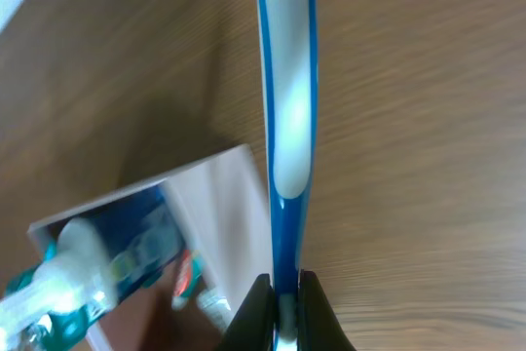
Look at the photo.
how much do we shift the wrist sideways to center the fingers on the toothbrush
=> 2 millimeters to the right
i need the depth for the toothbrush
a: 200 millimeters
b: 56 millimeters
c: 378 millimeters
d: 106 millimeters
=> b
